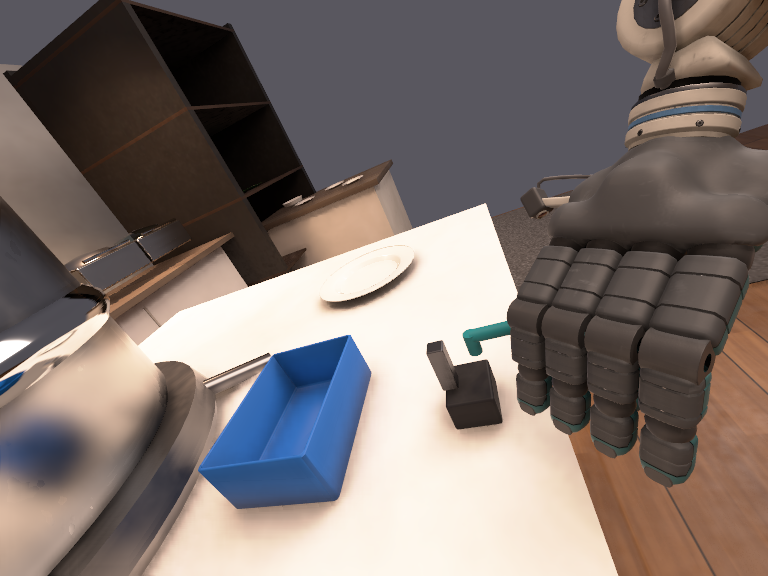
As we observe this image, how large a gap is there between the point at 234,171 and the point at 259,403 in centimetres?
313.9

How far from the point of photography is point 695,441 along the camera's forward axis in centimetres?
18.5

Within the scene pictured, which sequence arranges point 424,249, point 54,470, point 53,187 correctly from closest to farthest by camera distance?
point 54,470, point 424,249, point 53,187

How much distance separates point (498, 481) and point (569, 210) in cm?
23.7

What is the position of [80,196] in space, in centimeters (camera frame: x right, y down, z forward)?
(-285.5, -86.1, 320.0)

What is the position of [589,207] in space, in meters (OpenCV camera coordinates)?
(0.140, -0.055, 0.231)

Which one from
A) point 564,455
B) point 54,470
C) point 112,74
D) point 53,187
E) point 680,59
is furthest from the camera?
point 53,187

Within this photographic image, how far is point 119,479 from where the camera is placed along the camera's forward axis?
16.43 inches

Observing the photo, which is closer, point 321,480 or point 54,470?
point 321,480

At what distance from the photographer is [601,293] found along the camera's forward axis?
0.703 feet

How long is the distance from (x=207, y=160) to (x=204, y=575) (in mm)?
2169

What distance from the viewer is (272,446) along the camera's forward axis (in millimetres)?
456

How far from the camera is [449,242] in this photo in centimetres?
81.9

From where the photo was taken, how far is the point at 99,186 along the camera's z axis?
2.230m

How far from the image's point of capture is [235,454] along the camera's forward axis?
1.349 ft

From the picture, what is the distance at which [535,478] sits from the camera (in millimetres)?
293

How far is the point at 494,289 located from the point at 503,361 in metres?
0.173

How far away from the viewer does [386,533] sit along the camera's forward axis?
30.4cm

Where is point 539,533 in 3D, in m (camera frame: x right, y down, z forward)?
(0.118, 0.187, 0.258)

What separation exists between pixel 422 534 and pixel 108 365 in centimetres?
45.6

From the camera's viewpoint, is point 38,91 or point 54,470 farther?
point 38,91

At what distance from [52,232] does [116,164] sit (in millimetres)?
1433

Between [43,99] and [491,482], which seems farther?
[43,99]
